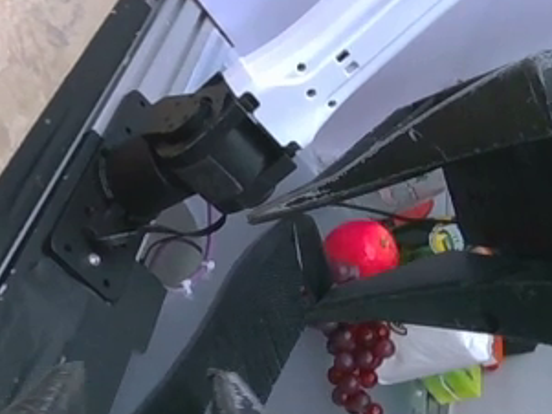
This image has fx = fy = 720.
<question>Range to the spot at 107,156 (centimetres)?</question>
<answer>56 cm</answer>
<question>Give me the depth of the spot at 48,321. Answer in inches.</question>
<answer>18 in</answer>
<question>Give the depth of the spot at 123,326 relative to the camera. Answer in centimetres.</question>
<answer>52 cm</answer>
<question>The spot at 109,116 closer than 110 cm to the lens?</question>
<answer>yep</answer>
